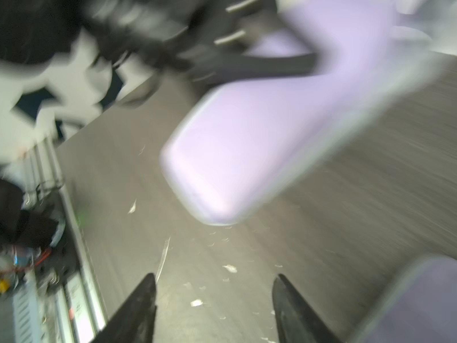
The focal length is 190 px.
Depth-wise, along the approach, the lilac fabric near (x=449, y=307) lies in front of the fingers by 5.4 centimetres.
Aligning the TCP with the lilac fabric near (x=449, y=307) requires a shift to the right.
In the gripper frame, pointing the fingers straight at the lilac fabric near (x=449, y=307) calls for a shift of 22.6 centimetres right and 10.9 centimetres down.
